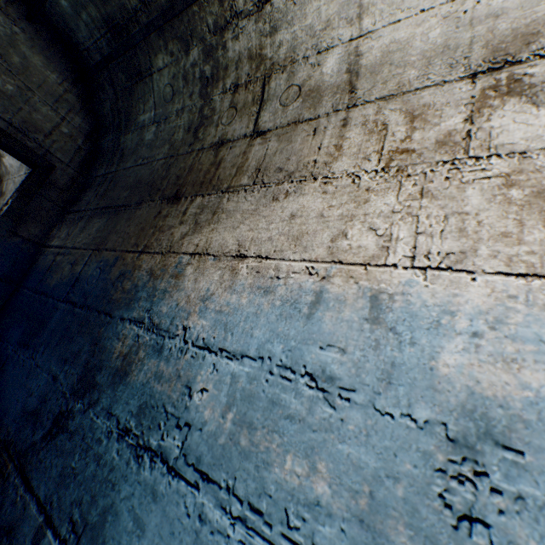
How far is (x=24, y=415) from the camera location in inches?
47.7

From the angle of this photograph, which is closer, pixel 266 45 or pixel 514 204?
pixel 514 204

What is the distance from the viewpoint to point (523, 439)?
1.52 ft

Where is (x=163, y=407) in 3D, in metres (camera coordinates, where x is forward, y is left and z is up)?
(0.86, 0.35, -0.43)

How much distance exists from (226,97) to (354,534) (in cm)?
183

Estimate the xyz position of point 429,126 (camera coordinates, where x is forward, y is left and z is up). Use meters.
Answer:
(0.85, -0.49, 0.46)

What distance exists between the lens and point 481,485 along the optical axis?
0.46 meters

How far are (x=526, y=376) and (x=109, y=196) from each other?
230cm

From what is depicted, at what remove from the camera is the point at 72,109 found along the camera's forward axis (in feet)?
7.37

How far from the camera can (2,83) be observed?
190cm

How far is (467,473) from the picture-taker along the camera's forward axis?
1.56ft

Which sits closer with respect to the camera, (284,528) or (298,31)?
(284,528)

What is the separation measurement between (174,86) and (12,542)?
7.52 ft

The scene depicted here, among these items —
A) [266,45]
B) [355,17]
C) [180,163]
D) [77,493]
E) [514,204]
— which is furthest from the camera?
[180,163]

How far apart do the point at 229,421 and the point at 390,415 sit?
0.41 meters

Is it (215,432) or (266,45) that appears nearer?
(215,432)

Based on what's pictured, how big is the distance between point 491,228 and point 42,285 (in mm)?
2342

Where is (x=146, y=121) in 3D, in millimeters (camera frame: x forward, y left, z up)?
(1968, 913, 1091)

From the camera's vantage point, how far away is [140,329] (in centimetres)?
109

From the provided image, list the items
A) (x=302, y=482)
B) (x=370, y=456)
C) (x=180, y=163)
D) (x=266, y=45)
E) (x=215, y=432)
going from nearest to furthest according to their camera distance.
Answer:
1. (x=370, y=456)
2. (x=302, y=482)
3. (x=215, y=432)
4. (x=266, y=45)
5. (x=180, y=163)

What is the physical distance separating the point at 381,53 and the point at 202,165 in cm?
94

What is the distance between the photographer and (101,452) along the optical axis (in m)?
0.90

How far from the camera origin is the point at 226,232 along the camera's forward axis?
111cm
